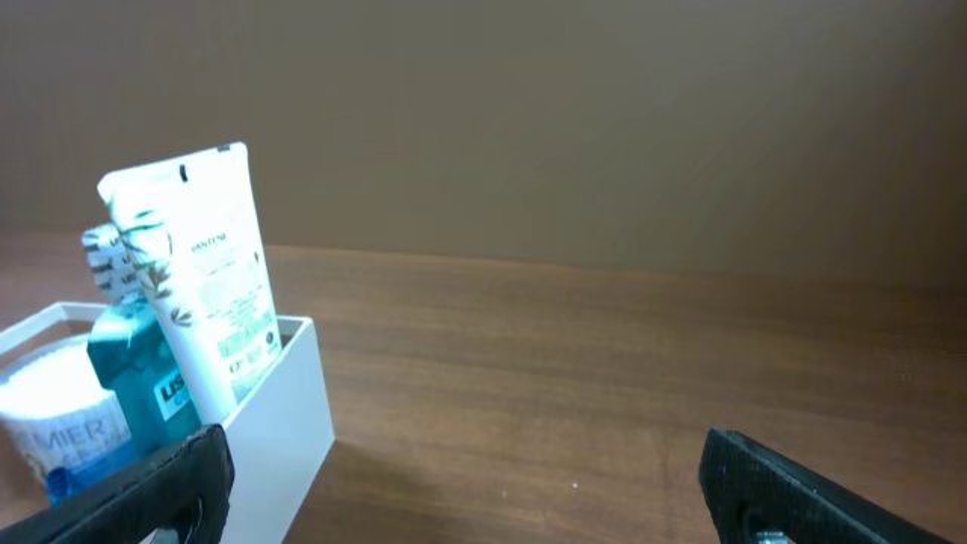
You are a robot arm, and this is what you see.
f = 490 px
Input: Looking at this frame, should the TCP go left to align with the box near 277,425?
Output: yes
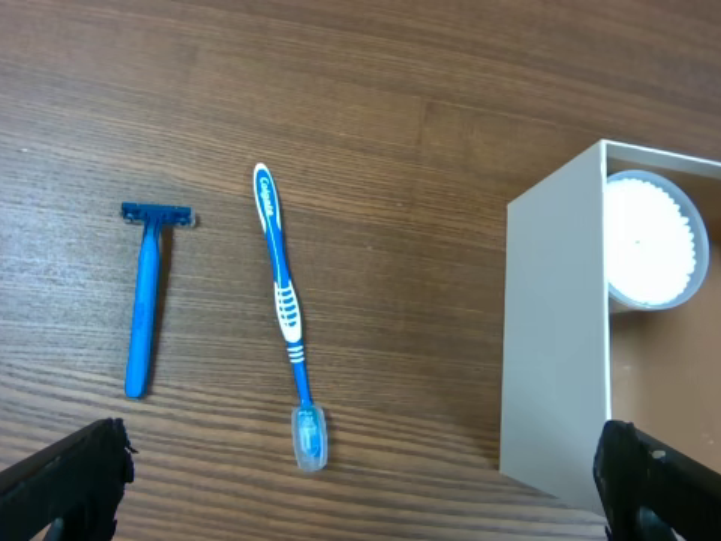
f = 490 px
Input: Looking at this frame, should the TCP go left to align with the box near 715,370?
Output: no
